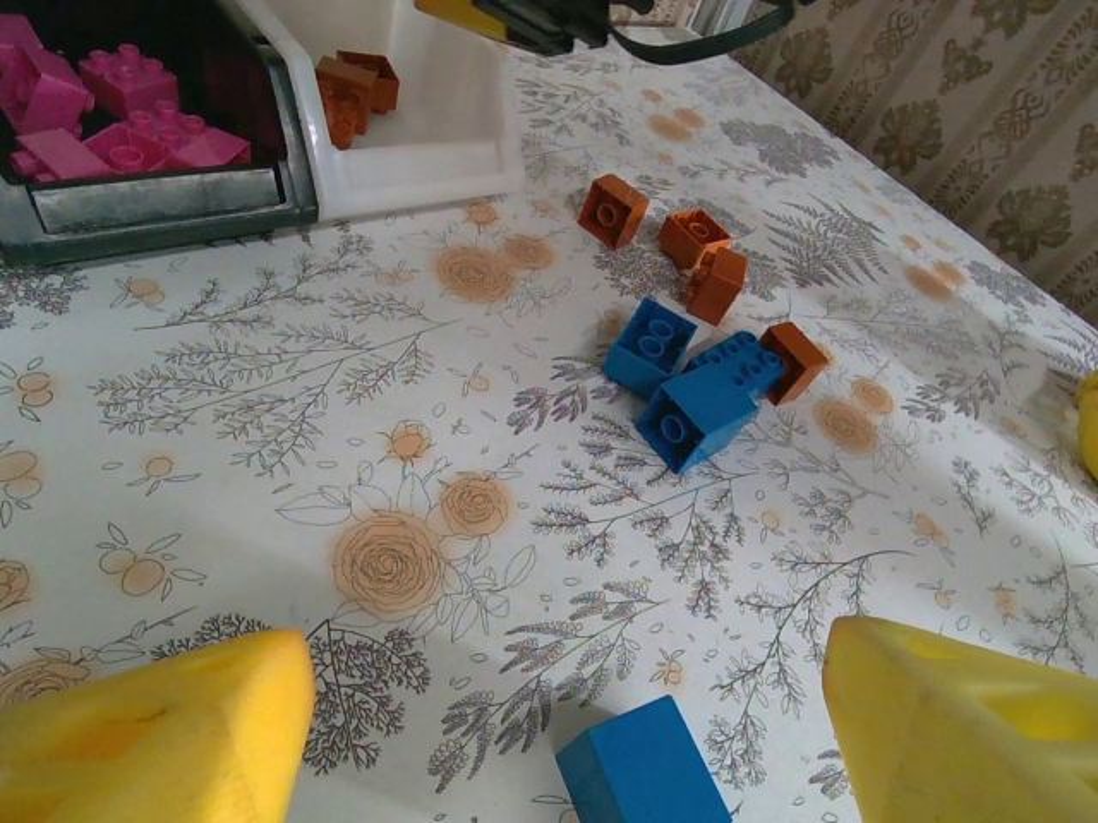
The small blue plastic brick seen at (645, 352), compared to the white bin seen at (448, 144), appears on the right side in the image.
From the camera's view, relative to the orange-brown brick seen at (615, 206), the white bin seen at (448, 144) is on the left.
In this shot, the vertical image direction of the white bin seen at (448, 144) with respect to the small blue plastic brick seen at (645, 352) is up.
